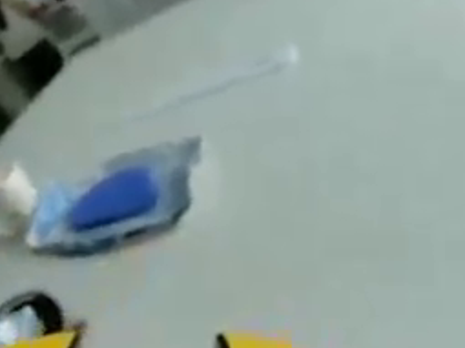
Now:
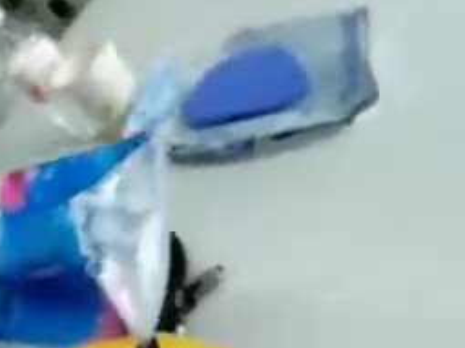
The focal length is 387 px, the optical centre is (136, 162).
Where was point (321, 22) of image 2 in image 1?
[175, 147]
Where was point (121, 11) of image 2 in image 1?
[38, 134]
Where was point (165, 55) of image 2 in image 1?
[65, 175]
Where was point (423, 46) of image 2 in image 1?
[242, 161]
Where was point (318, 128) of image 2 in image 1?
[156, 228]
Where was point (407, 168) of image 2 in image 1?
[210, 250]
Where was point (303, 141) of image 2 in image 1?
[143, 239]
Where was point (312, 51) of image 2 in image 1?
[161, 172]
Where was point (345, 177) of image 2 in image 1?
[168, 259]
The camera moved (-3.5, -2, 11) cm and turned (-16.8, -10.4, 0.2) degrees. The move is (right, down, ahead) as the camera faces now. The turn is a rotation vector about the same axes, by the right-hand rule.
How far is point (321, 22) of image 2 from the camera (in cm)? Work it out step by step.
Match in image 1: (175, 147)
Lens distortion: too large to triangulate
Estimated depth ≈ 26.5 cm
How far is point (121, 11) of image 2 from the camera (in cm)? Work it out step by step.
Match in image 1: (38, 134)
Lens distortion: too large to triangulate
Estimated depth ≈ 64.8 cm
